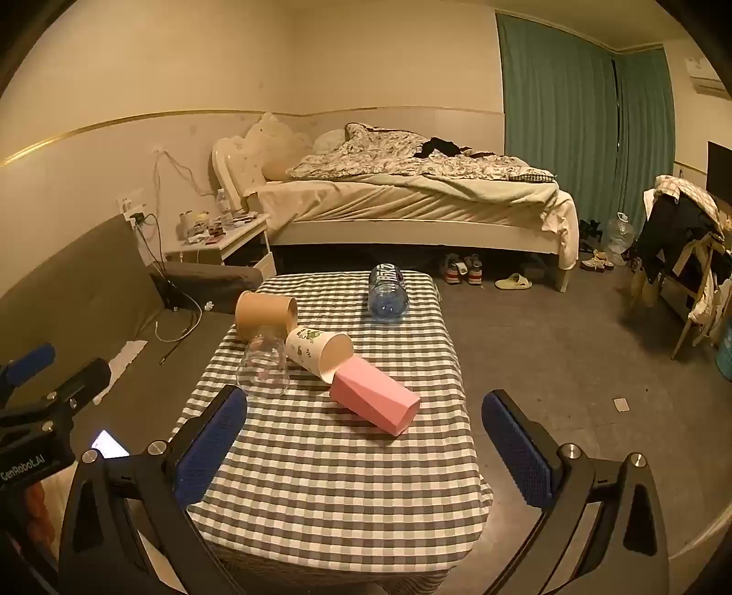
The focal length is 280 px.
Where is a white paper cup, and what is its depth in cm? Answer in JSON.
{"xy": [316, 350], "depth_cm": 35.9}
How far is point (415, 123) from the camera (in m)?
2.361
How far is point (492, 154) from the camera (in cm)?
180.3
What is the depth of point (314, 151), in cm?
182.6
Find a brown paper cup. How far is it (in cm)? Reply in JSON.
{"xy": [257, 311], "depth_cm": 42.4}
